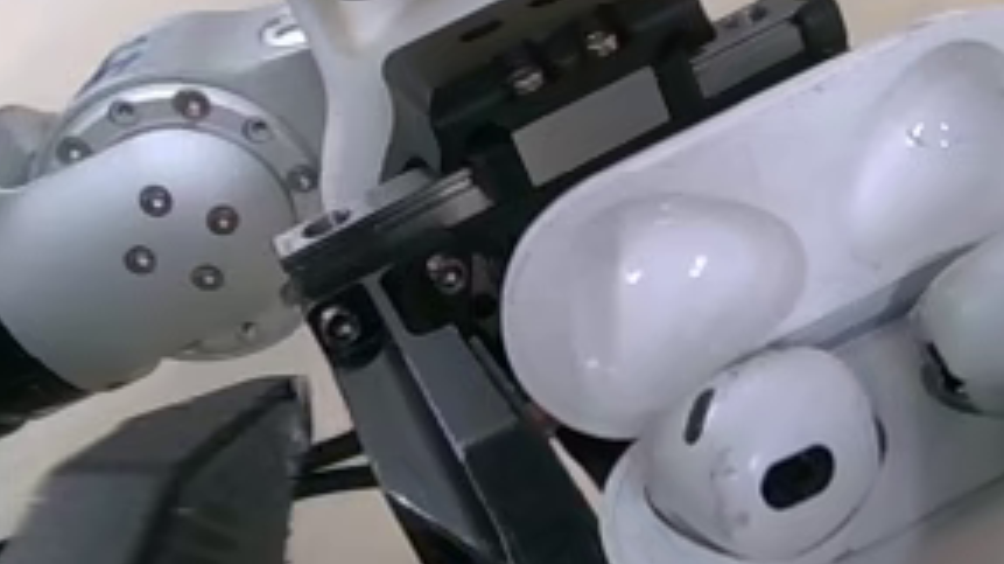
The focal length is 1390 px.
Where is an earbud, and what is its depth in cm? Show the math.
Location: (764, 460)
Edge pixels: (681, 531), (861, 387)
Span in pixels = √((861 - 681)² + (531 - 387)²) = 231 px
Actual span ≈ 1.8 cm
Distance from the camera = focal length × actual span / span in pixels = 1390 × 1.8 / 231 = 10.8 cm
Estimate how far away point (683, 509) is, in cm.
11.1
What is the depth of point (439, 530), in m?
0.141
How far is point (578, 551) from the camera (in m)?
0.132
